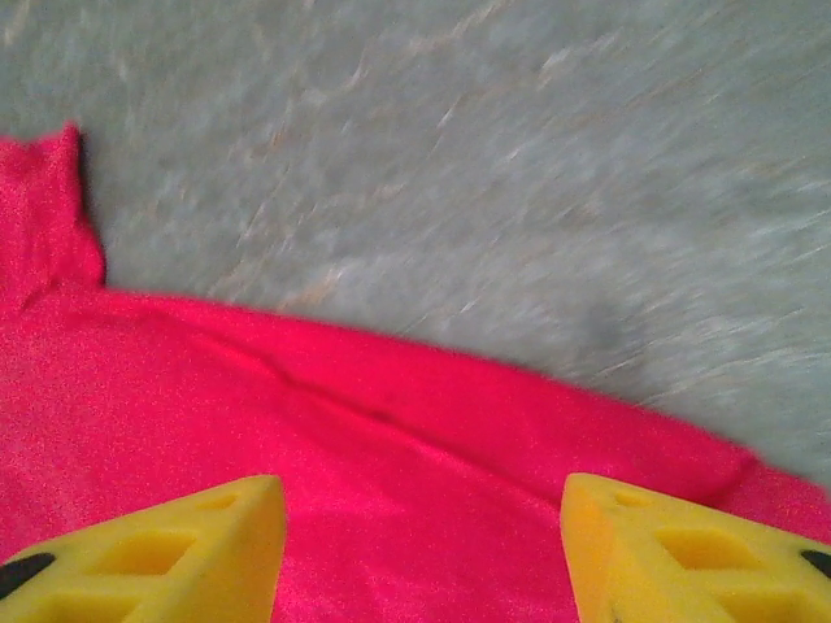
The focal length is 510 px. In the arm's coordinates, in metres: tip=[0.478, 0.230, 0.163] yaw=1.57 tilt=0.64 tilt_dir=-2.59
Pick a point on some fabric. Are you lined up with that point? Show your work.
Fabric: at (422, 460)
Going straight down, the gripper lands at: (531, 413)
Error right in the image ≈ -0.047 m
Error up in the image ≈ -0.021 m
Image right, in the arm's axes = (cos(yaw), sin(yaw)) = (cos(1.57), sin(1.57)) = (0.001, 1.000)
Image up, in the arm's axes = (-sin(yaw), cos(yaw)) = (-1.000, 0.001)
Move = error right × image right + error up × image up = -0.047 × (0.001, 1.000) + (-0.021) × (-1.000, 0.001) = (0.021, -0.047) m
Target = tip + move = (0.478, 0.230) + (0.021, -0.047) = (0.499, 0.183) m
Length of the move = √(0.021² + (-0.047)²) = 0.051 m
Lined up (within 0.02 m)? 0.051 ≥ 0.02, so no
